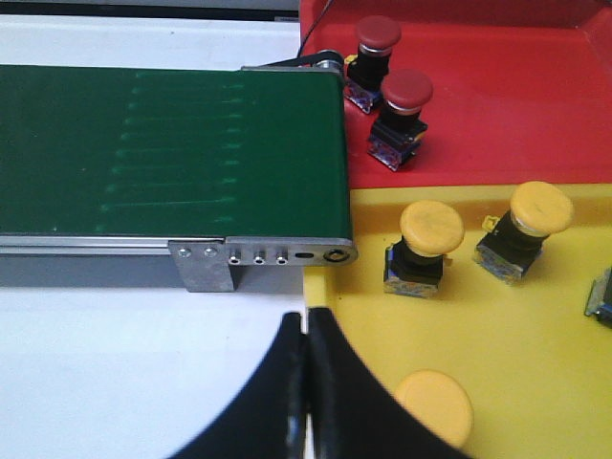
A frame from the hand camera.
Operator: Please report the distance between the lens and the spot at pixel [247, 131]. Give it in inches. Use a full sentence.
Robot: The spot at pixel [247, 131] has a depth from the camera of 12.9 in.
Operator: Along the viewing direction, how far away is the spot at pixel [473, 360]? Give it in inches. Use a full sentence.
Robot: The spot at pixel [473, 360] has a depth from the camera of 12.3 in.
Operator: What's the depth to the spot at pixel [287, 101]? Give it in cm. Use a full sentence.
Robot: The spot at pixel [287, 101] sits 34.5 cm from the camera.
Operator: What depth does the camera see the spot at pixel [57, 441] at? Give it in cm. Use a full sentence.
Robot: The distance from the camera to the spot at pixel [57, 441] is 28.4 cm.
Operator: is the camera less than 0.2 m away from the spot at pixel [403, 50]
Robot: Nope
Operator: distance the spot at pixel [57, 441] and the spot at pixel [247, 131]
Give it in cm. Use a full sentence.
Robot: Measured point to point, the spot at pixel [57, 441] and the spot at pixel [247, 131] are 22.6 cm apart.
